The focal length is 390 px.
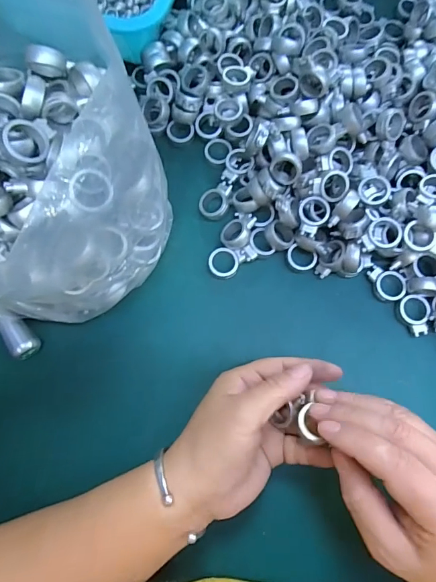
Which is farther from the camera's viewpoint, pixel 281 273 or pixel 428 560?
pixel 281 273

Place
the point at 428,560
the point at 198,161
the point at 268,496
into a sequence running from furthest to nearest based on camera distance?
1. the point at 198,161
2. the point at 268,496
3. the point at 428,560

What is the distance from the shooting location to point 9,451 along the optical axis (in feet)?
1.054

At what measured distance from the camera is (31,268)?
235 millimetres

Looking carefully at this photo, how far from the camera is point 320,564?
0.285m

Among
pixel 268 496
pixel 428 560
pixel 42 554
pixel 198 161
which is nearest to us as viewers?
pixel 428 560

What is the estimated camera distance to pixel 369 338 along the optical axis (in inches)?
12.68

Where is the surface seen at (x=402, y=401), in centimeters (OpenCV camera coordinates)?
(15.2, 9.0, 31.6)

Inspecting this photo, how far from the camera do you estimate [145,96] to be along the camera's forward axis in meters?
0.354

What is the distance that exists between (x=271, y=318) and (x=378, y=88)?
0.745 feet

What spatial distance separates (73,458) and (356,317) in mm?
258

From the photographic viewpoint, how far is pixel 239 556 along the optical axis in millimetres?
291

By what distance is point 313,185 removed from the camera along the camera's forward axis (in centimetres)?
31.6

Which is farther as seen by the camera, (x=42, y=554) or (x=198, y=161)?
(x=198, y=161)

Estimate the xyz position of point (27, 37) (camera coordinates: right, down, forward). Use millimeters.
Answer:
(-120, -160, 247)

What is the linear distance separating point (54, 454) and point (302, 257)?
258mm

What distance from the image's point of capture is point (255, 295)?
0.333 metres

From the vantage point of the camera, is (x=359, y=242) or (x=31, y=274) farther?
(x=359, y=242)

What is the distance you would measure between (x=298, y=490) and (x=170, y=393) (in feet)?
0.409

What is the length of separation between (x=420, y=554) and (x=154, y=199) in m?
0.256

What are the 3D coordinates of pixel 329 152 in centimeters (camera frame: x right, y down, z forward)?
(9.4, -11.6, 32.0)

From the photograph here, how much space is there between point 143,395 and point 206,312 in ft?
0.276

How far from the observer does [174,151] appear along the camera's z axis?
37.1 centimetres
